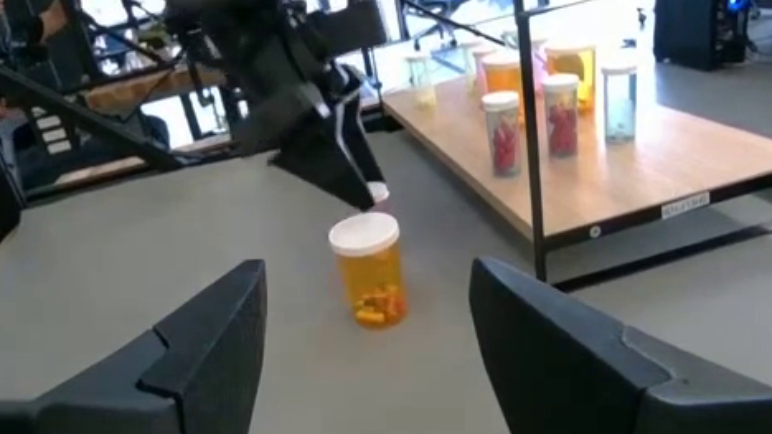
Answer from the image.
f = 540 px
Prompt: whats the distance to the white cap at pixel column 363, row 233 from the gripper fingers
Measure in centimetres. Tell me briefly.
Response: Looks like 23.1 cm.

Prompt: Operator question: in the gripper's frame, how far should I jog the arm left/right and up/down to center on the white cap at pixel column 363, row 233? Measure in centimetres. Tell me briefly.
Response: Go 1.3 cm right and 8.4 cm down.

